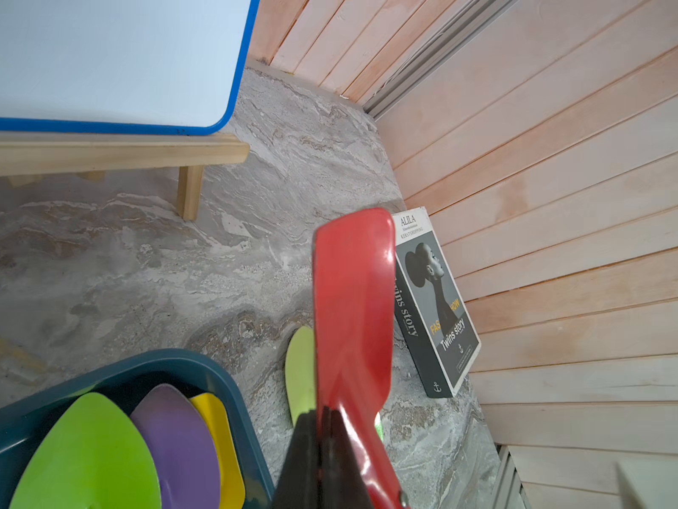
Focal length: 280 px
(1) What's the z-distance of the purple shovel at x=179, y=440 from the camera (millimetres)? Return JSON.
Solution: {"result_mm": 178}
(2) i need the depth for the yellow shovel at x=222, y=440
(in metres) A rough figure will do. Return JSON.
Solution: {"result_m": 0.19}
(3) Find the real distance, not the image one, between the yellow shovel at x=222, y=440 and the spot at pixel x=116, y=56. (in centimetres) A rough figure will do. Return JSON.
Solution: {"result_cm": 22}
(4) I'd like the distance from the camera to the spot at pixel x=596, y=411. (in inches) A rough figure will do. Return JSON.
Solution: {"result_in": 20}
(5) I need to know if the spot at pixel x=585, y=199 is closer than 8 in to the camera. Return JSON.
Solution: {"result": false}
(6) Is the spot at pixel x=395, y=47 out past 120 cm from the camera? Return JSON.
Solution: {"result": false}
